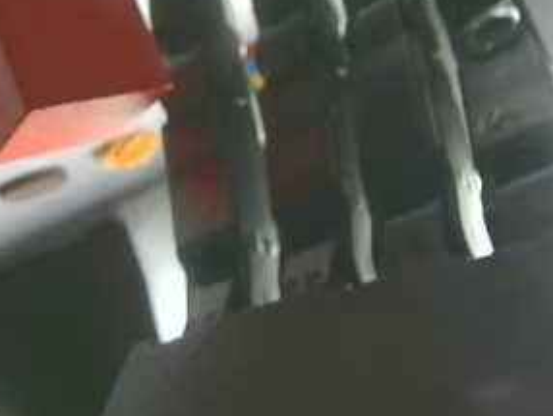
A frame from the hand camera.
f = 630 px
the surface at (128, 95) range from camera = 4.5 inches.
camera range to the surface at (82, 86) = 4.3 inches.
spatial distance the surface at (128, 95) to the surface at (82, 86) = 0.3 inches.
